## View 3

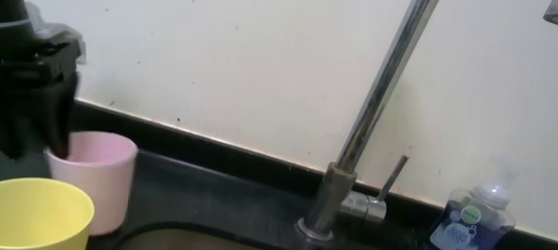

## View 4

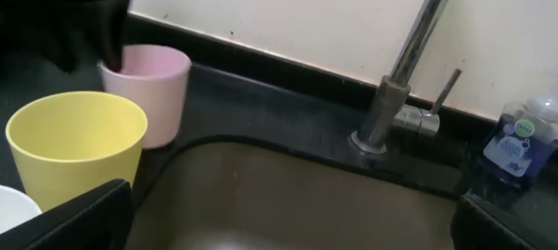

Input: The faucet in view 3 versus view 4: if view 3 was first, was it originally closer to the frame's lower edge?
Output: Yes
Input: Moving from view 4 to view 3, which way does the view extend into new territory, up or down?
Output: Up
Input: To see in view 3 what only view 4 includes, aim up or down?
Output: Down
